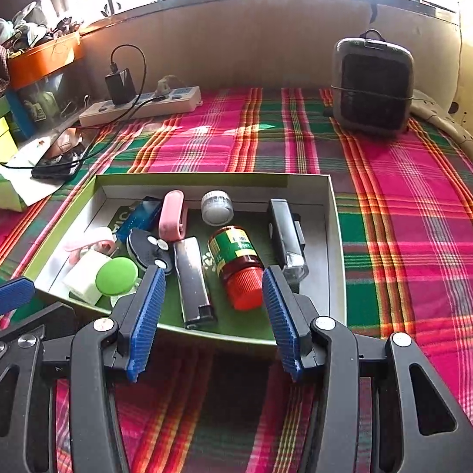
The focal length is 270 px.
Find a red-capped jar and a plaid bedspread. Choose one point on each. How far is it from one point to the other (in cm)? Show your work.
Red-capped jar: at (238, 263), depth ≈ 17.1 cm
Plaid bedspread: at (412, 273), depth ≈ 16.6 cm
Difference across the image ≈ 14.6 cm
Depth difference = 17.1 - 16.6 = 0.5 cm
Distance = √(difference across the image² + depth difference²) = √(14.6² + 0.5²) = 14.6 cm
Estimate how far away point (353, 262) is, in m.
0.189
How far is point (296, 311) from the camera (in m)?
0.082
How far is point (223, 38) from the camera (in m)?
0.483
